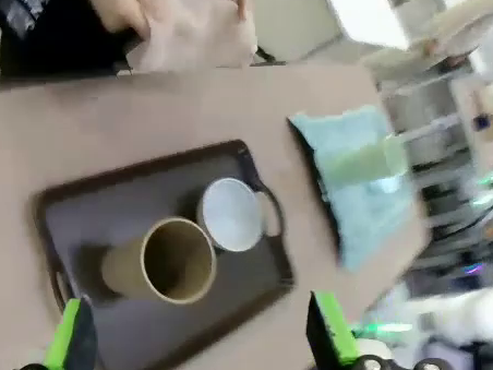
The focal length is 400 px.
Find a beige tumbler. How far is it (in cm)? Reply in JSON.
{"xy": [168, 265], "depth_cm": 48.0}
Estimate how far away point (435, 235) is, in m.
2.487
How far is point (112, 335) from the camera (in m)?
0.490
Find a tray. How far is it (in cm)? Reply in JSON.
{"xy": [91, 214], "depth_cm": 51.2}
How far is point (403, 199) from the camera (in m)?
1.054
